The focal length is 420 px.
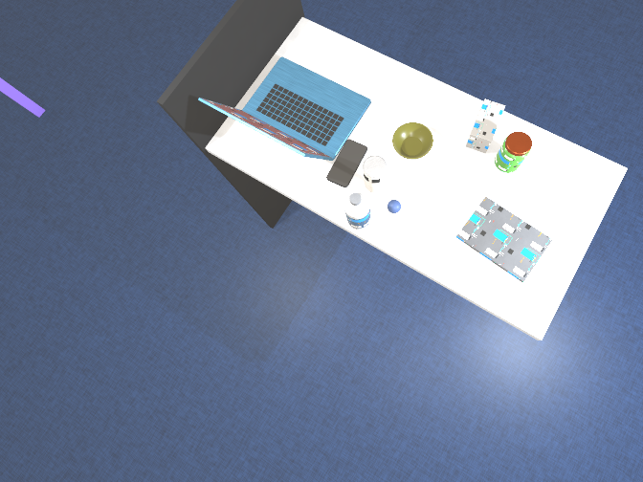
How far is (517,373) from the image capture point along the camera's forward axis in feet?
6.04

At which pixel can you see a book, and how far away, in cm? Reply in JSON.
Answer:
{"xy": [504, 239], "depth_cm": 114.8}

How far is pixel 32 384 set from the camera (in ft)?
7.10

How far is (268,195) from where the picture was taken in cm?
194.8

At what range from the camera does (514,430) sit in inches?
70.17

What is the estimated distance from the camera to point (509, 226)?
115.5 cm

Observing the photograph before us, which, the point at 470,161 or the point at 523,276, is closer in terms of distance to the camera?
the point at 523,276

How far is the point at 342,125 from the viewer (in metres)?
1.31

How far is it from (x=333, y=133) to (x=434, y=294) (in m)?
1.03

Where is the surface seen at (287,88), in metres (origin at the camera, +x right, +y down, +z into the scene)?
(-0.107, -0.492, 1.376)

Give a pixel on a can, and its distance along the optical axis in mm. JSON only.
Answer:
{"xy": [374, 173], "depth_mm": 1137}

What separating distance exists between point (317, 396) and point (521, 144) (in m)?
1.41

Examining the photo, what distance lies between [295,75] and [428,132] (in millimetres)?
479

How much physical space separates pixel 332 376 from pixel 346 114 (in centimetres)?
120.7

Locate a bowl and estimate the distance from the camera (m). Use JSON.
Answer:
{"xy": [412, 141], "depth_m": 1.273}

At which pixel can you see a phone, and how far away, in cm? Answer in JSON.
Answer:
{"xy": [346, 163], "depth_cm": 128.1}

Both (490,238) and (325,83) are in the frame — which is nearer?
(490,238)

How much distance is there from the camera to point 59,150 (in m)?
2.51

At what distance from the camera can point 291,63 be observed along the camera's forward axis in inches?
55.06

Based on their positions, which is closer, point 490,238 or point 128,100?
point 490,238

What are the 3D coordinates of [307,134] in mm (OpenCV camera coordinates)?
(-41, -332, 1320)
